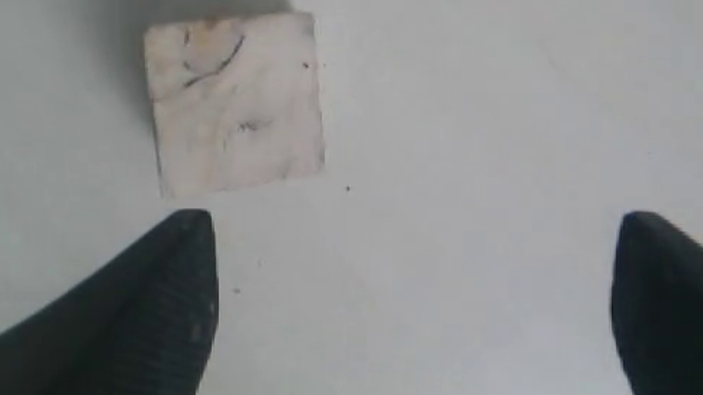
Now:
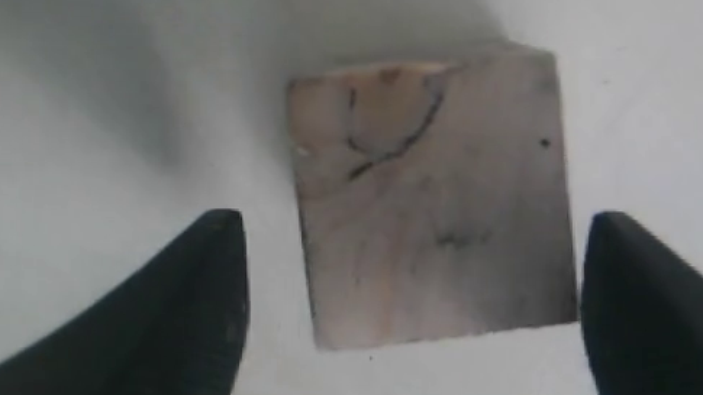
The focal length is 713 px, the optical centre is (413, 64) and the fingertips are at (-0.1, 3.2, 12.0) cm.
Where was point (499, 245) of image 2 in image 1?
[278, 128]
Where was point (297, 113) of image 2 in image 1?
[150, 46]
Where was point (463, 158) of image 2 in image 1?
[257, 74]
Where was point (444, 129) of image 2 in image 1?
[245, 56]
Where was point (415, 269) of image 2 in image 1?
[225, 144]
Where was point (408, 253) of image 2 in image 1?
[221, 134]
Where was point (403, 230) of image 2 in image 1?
[219, 119]
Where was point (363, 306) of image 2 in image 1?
[192, 167]
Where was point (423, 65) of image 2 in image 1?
[231, 18]
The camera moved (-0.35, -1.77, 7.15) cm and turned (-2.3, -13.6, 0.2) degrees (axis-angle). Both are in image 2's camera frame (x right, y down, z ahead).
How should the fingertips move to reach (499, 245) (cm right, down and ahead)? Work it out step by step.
Same point in image 1: (278, 128)
Lens distortion: small
Corrected for the turn = (278, 128) rotated by (2.3, 13.6, -0.2) degrees = (449, 98)
Shift in y = 98 - 245 = -147 px
Pixels from centre = 98 - 64 = 34 px
Depth = (focal length * move down - pixels from centre * move ahead) / shift = (713 * (-1.77) - 34 * 7.15) / (-147) = (-1262.01 - 243.1) / (-147) = -1505.11 / (-147) = 10.2 cm
Right of the camera = (x - centre x) * depth / focal length = (499 - 413) * 10.2 / 713 = 1.2 cm
Down from the camera = (y - centre y) * depth / focal length = (245 - 64) * 10.2 / 713 = 2.6 cm
Offset = (right, down, depth) - fingertips = (1.2, 2.6, 10.2) - (-0.1, 3.2, 12.0) = (1.3, -0.6, -1.8) cm
Would the fingertips close on that exact spot? maybe
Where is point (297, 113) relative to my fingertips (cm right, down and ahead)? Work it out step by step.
Same point in image 1: (150, 46)
Lens distortion: small
Corrected for the turn = (150, 46) rotated by (2.3, 13.6, -0.2) degrees = (330, 20)
Shift in y = 20 - 113 = -93 px
Pixels from centre = 20 - 64 = -44 px
Depth = (focal length * move down - pixels from centre * move ahead) / shift = (713 * (-1.77) - (-44) * 7.15) / (-93) = (-1262.01 - (-314.6)) / (-93) = -947.41 / (-93) = 10.2 cm
Right of the camera = (x - centre x) * depth / focal length = (297 - 413) * 10.2 / 713 = -1.7 cm
Down from the camera = (y - centre y) * depth / focal length = (113 - 64) * 10.2 / 713 = 0.7 cm
Offset = (right, down, depth) - fingertips = (-1.7, 0.7, 10.2) - (-0.1, 3.2, 12.0) = (-1.6, -2.5, -1.8) cm
Would the fingertips close on that exact spot? no
